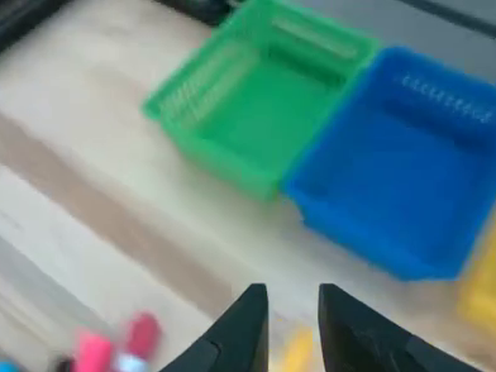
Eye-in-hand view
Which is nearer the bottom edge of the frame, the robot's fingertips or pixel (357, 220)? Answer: The robot's fingertips are nearer the bottom of the frame than pixel (357, 220).
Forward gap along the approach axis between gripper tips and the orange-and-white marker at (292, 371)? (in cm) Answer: It's 11.5 centimetres.
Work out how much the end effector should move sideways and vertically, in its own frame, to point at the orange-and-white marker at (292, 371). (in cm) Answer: Move 1.4 centimetres to the right and 12.1 centimetres down.
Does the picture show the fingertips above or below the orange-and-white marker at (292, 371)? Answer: The fingertips appear above the orange-and-white marker at (292, 371) in the picture.
